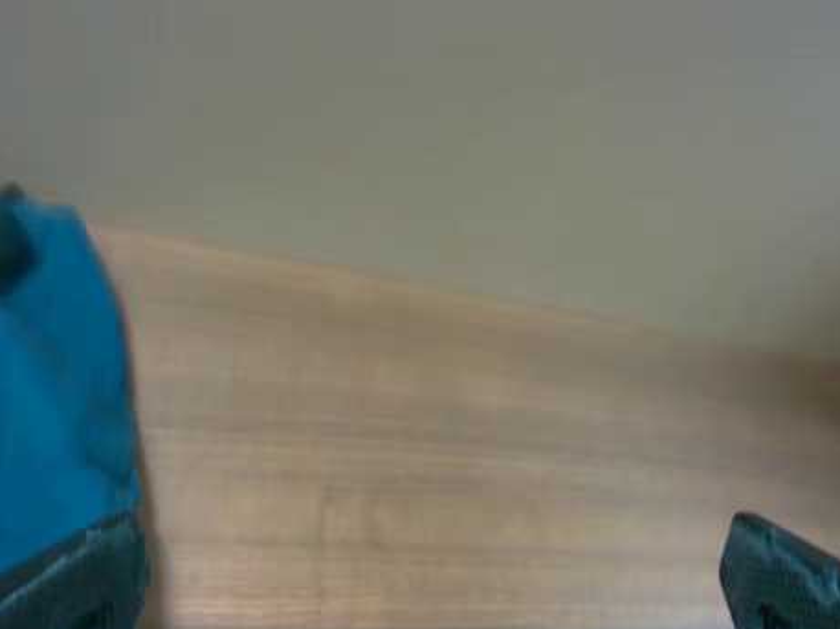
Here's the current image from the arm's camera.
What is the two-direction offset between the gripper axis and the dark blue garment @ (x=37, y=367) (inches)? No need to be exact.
9 inches left, 4 inches down
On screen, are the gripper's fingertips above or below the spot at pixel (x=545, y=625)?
above
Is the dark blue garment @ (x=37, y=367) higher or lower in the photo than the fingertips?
higher
